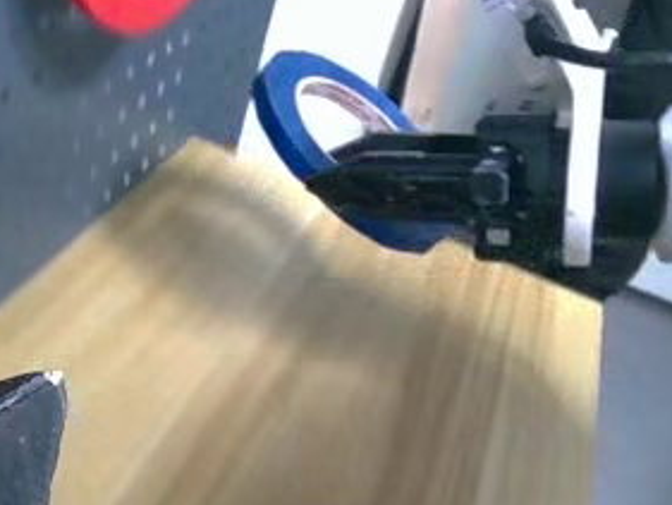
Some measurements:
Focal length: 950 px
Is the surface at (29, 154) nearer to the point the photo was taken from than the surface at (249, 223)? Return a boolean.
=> True
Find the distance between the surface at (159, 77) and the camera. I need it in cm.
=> 48.9 centimetres
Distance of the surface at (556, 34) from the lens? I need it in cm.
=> 38.0 centimetres
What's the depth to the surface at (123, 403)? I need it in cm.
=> 36.5 centimetres
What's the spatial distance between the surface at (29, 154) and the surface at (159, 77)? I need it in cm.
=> 12.7 centimetres
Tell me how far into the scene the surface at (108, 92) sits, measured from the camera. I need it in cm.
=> 43.3 centimetres
